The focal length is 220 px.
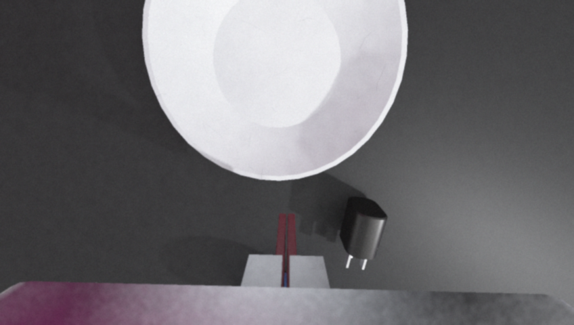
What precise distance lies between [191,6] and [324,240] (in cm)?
19.5

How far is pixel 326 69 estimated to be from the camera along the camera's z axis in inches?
5.80

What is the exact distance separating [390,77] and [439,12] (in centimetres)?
5.9

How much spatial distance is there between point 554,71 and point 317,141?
173mm

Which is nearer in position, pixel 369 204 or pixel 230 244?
pixel 369 204

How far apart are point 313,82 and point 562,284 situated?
30.4cm

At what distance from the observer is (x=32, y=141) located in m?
0.165

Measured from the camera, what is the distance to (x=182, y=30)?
132 mm

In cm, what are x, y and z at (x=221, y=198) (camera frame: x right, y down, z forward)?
(-5.4, 2.9, 17.9)

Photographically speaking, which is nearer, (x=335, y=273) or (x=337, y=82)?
(x=337, y=82)

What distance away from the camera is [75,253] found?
7.68 inches

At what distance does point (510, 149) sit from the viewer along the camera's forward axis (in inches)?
6.61

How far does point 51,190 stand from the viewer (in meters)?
0.177

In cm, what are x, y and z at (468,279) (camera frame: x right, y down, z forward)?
(17.1, 11.0, 20.4)

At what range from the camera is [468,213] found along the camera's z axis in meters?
0.184

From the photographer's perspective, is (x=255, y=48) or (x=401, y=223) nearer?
(x=255, y=48)

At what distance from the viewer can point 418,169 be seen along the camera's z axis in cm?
17.3
